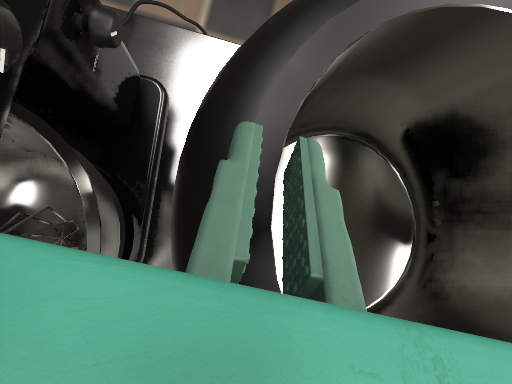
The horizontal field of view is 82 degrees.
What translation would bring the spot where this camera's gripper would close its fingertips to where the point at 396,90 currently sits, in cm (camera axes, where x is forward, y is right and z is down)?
(10.5, 10.9, -5.8)

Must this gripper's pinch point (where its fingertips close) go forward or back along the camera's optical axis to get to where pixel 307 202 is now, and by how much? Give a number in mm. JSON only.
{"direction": "back", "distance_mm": 51}

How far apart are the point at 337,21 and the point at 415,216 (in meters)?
0.296

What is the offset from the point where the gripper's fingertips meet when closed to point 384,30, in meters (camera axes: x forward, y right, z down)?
(0.009, 0.058, -0.056)

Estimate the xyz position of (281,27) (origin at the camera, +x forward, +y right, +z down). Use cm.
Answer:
(14.7, 1.3, -8.2)

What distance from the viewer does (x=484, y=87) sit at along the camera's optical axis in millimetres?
212

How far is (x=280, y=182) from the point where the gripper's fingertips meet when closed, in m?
0.206

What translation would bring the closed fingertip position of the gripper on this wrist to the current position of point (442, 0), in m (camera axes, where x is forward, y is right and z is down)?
(0.006, 0.085, -0.069)

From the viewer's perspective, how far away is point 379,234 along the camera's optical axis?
0.357 meters

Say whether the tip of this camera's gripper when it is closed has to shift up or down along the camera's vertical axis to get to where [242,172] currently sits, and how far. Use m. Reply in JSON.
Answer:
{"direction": "down", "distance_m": 0.022}

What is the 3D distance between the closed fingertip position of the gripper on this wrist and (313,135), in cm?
22.6

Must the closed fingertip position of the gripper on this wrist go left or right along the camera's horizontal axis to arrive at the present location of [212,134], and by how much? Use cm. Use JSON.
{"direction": "left", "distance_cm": 2.9}

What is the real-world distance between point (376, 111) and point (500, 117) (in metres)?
0.098

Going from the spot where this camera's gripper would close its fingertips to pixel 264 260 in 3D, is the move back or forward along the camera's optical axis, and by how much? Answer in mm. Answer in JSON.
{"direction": "back", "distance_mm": 19}

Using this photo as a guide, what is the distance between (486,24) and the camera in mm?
165

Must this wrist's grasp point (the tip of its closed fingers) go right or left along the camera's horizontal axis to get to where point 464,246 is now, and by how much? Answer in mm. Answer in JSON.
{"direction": "right", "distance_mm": 199}

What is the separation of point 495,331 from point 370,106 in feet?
0.691

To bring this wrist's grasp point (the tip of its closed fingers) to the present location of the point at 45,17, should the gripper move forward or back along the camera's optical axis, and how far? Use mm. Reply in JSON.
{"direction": "forward", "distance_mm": 35}

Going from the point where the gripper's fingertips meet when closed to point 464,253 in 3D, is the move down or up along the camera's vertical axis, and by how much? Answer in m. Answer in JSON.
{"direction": "down", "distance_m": 0.089}

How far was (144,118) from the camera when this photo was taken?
1.255 feet
